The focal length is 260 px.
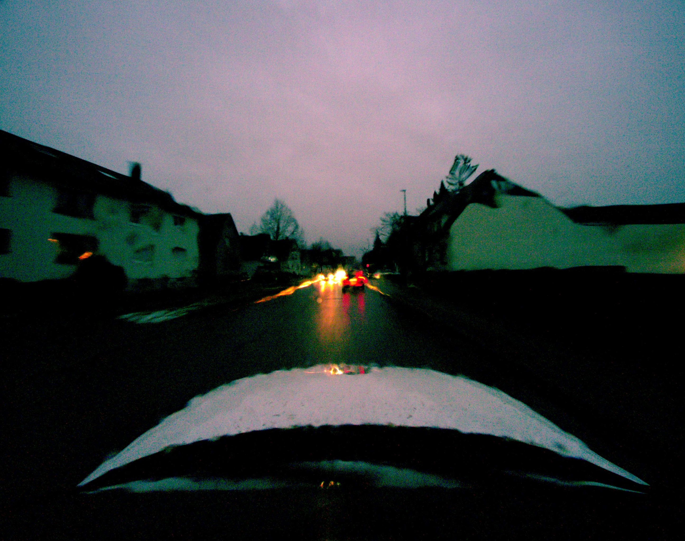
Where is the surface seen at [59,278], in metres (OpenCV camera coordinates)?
(-16.14, 0.52, 14.35)

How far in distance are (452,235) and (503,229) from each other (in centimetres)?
409

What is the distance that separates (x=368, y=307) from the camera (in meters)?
10.6

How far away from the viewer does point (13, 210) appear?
12.6m

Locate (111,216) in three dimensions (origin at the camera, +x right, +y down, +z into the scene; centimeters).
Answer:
(-1580, -346, 1721)

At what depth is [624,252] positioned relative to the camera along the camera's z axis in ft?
66.8

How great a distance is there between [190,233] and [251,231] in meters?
7.79

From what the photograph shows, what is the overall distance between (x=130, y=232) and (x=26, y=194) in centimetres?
544

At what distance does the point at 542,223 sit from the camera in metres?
21.0

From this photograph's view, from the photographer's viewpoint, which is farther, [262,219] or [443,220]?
[262,219]

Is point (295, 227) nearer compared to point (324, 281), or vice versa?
point (295, 227)

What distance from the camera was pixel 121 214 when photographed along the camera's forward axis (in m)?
17.8

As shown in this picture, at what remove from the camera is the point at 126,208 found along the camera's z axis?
18.2 m

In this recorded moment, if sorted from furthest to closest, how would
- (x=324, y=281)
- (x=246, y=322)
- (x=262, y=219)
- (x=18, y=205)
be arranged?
1. (x=324, y=281)
2. (x=262, y=219)
3. (x=18, y=205)
4. (x=246, y=322)

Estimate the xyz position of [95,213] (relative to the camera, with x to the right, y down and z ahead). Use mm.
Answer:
(-16029, -3464, 16326)

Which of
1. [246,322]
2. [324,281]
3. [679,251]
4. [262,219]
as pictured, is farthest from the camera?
[324,281]

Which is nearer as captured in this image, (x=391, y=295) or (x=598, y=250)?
(x=391, y=295)

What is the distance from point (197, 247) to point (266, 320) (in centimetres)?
2128

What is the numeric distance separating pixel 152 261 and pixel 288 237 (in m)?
14.5

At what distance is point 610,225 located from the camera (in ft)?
66.9

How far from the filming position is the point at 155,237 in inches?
803

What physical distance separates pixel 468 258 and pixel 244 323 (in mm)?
19421

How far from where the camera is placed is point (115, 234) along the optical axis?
17.3 m
